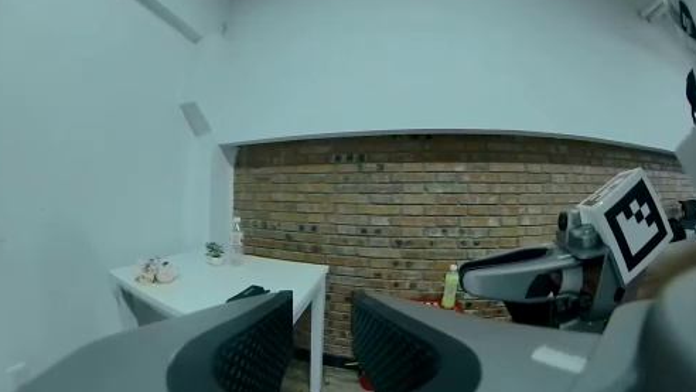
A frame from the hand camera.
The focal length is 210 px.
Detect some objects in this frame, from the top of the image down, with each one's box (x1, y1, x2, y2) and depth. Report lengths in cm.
1. clear plastic bottle: [229, 218, 245, 266]; 92.3 cm
2. small potted plant: [205, 242, 225, 266]; 91.5 cm
3. clear plastic bottle: [440, 265, 460, 310]; 91.7 cm

